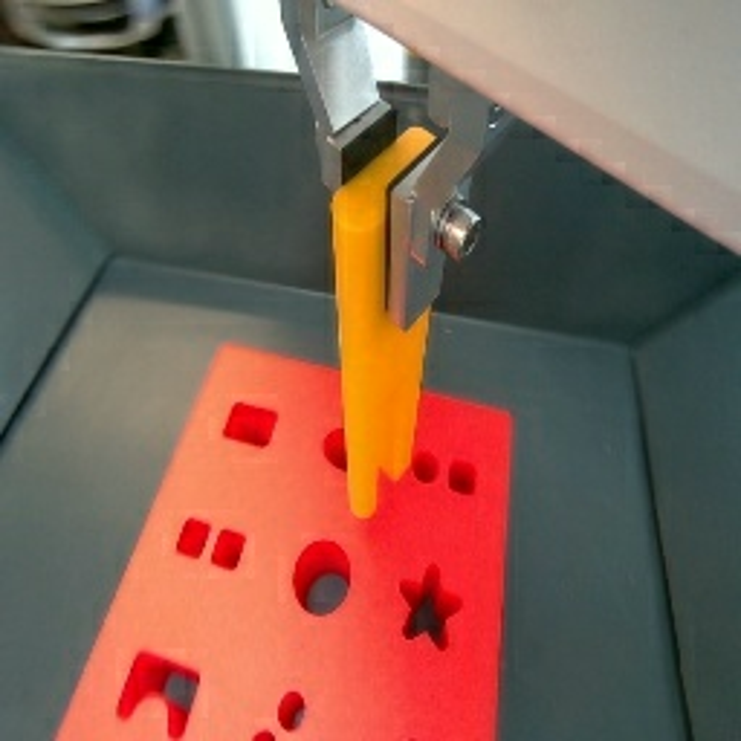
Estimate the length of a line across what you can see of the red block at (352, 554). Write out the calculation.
Actual size ≈ 22.9 cm
Edge pixels: (141, 543), (502, 562)
Size in the image = √((502 − 141)² + (562 − 543)²) = 361 px
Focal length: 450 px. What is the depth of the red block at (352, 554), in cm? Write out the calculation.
Distance from the camera = focal length × actual size ÷ size in the image = 450 × 22.9 ÷ 361 = 28.5 cm
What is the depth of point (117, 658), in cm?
25.8
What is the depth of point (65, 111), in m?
0.386
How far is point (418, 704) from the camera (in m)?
0.244
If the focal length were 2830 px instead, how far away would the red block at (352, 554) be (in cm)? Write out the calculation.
Distance from the camera = focal length × actual size ÷ size in the image = 2830 × 22.9 ÷ 361 = 179.5 cm
